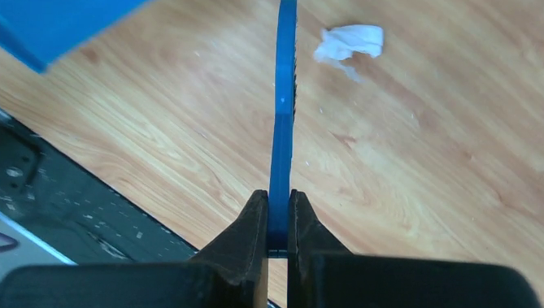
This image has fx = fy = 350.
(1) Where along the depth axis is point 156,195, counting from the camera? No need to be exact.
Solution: 38 centimeters or so.
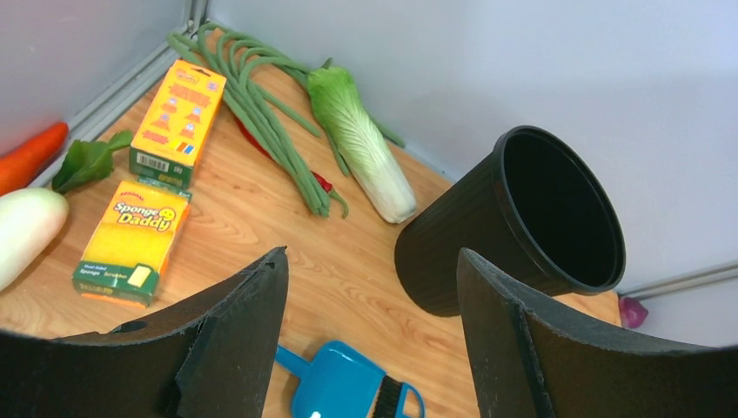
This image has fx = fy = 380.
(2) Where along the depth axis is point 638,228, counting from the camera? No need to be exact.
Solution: 82 centimeters or so.
